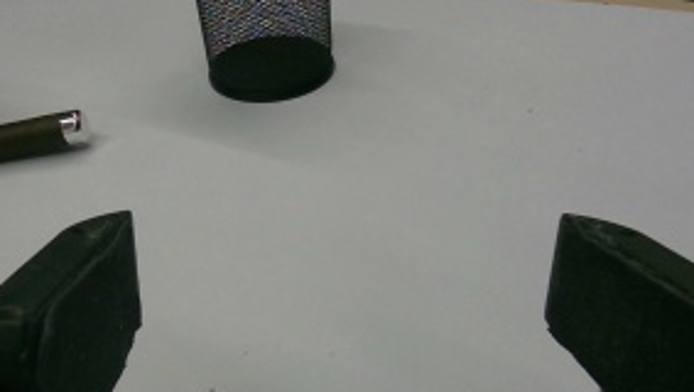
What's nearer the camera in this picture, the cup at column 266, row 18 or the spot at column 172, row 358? The spot at column 172, row 358.
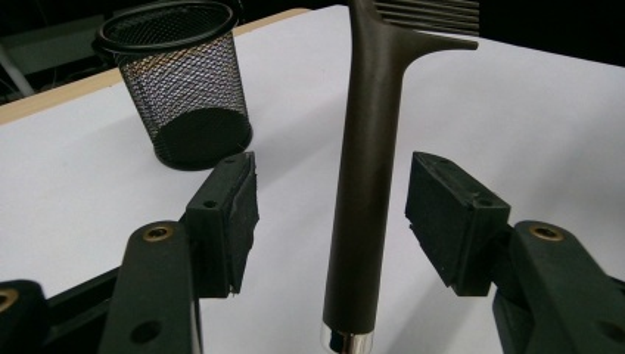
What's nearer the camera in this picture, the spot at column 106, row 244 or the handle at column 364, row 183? The handle at column 364, row 183.
